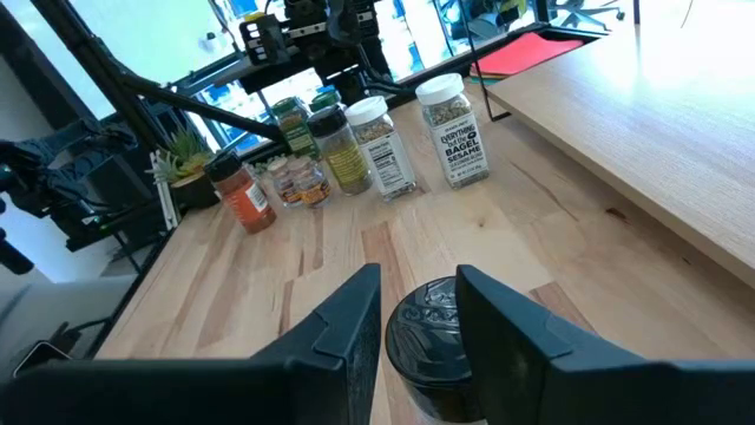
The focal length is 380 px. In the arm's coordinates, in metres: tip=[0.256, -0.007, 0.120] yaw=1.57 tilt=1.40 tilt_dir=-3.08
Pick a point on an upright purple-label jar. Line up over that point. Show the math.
Upright purple-label jar: pixel (431, 337)
Where the gripper would land: (445, 334)
Gap right in the image ~ -0.005 m
Gap up in the image ~ 0.001 m
Image right, in the arm's axes = (cos(yaw), sin(yaw)) = (cos(1.57), sin(1.57)) = (0.001, 1.000)
Image up, in the arm's axes = (-sin(yaw), cos(yaw)) = (-1.000, 0.001)
Move = gap right * image right + gap up * image up = -0.005 * (0.001, 1.000) + 0.001 * (-1.000, 0.001) = (-0.001, -0.005) m
Goal = tip + move = (0.256, -0.007) + (-0.001, -0.005) = (0.255, -0.012) m
Length of the move = sqrt((-0.001)**2 + (-0.005)**2) = 0.005 m
Lined up already (within 0.02 m)? 0.005 < 0.02, so yes
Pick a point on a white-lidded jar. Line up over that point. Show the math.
White-lidded jar: pixel (460, 136)
Where the gripper would land: (445, 334)
Gap right in the image ~ 0.040 m
Gap up in the image ~ 0.275 m
Image right, in the arm's axes = (cos(yaw), sin(yaw)) = (cos(1.57), sin(1.57)) = (0.001, 1.000)
Image up, in the arm's axes = (-sin(yaw), cos(yaw)) = (-1.000, 0.001)
Move = gap right * image right + gap up * image up = 0.040 * (0.001, 1.000) + 0.275 * (-1.000, 0.001) = (-0.275, 0.040) m
Goal = tip + move = (0.256, -0.007) + (-0.275, 0.040) = (-0.019, 0.033) m
Length of the move = sqrt((-0.275)**2 + 0.040**2) = 0.278 m
Lined up already (within 0.02 m)? 0.278 >= 0.02, so no
